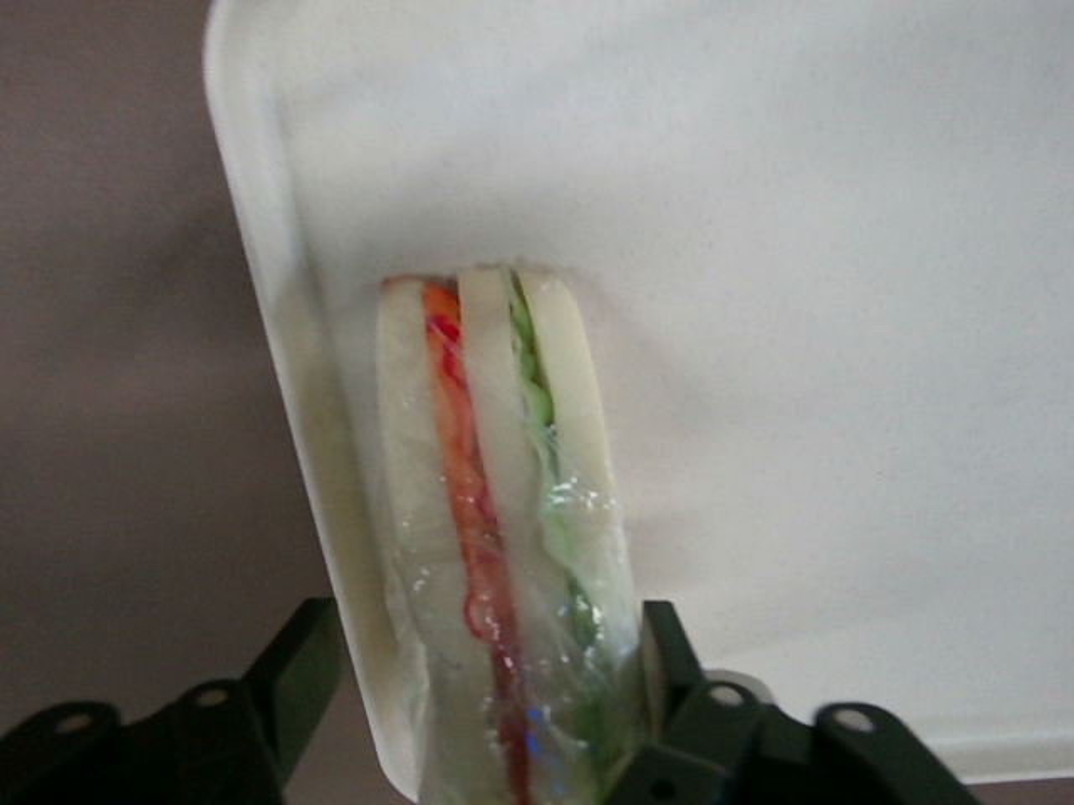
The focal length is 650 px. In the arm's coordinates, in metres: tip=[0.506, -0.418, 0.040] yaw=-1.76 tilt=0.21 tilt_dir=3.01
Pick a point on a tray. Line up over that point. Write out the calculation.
Tray: at (808, 252)
Going straight down, the gripper lands at: (493, 619)
Gap right in the image: about 0.081 m
Gap up in the image: about 0.086 m
Image right, in the arm's axes = (cos(yaw), sin(yaw)) = (cos(-1.76), sin(-1.76)) = (-0.188, -0.982)
Image up, in the arm's axes = (-sin(yaw), cos(yaw)) = (0.982, -0.188)
Move = gap right * image right + gap up * image up = 0.081 * (-0.188, -0.982) + 0.086 * (0.982, -0.188) = (0.069, -0.096) m
New position = tip + move = (0.506, -0.418) + (0.069, -0.096) = (0.575, -0.514) m
Distance to move = sqrt(0.069^2 + (-0.096)^2) = 0.118 m
Lined up already (within 0.02 m)? 0.118 >= 0.02, so no
